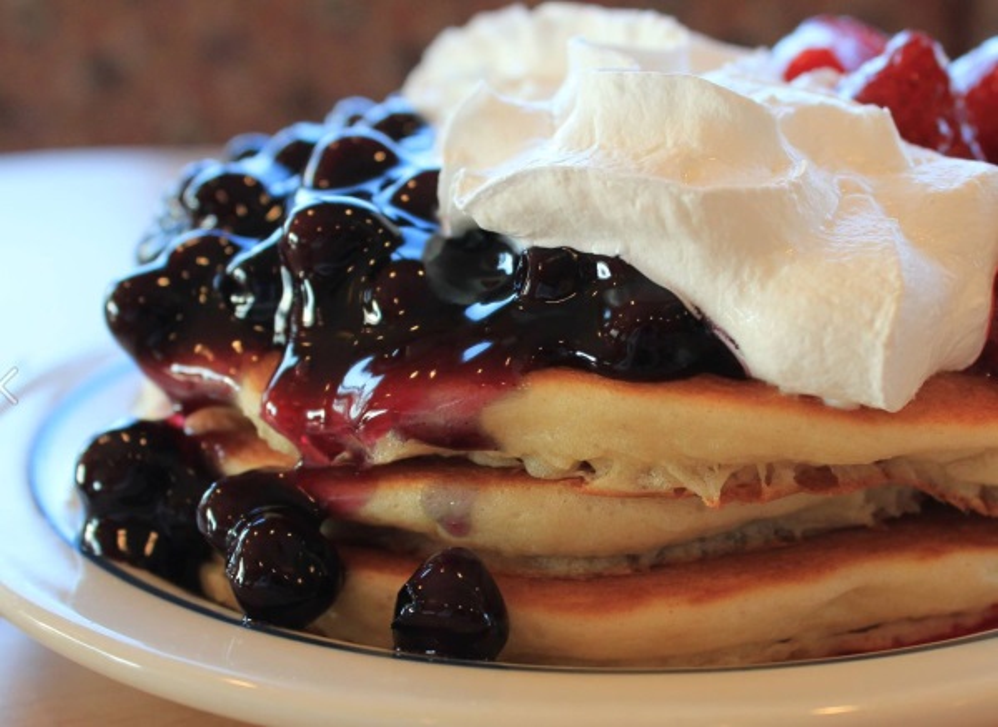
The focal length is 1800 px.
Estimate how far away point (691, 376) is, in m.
0.207
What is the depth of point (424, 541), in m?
0.221
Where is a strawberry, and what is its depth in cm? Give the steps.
Location: (915, 93)
Opposite edges: (879, 55), (977, 157)
Span in pixels = sqrt((977 - 879)^2 + (157 - 55)^2) = 141 px
Physical span ≈ 1.9 cm
Distance from the camera = focal length * physical span / span in pixels = 1800 * 1.9 / 141 = 24.3 cm
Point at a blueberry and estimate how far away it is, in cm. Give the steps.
Location: (251, 503)
Opposite edges: (198, 516), (301, 491)
Span in pixels = sqrt((301 - 198)^2 + (516 - 491)^2) = 106 px
Physical span ≈ 1.3 cm
Distance from the camera = focal length * physical span / span in pixels = 1800 * 1.3 / 106 = 22.1 cm
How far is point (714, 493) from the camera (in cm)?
20.4
